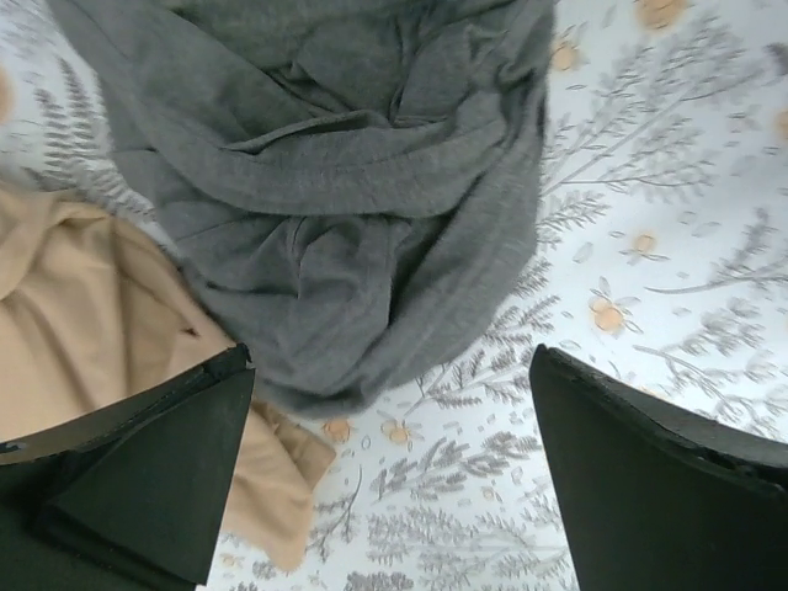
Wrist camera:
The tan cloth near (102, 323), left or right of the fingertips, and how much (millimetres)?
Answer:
152mm to the left.
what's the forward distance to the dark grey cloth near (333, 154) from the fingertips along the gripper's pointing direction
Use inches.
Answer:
3.0in from the fingertips.
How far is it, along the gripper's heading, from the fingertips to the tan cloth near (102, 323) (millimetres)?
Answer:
About 68mm, forward only.
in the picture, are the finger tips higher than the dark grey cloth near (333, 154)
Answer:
No.
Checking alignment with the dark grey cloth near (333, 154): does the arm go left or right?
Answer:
Confirmed: left.
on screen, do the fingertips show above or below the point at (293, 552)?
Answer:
The fingertips appear above the point at (293, 552) in the frame.
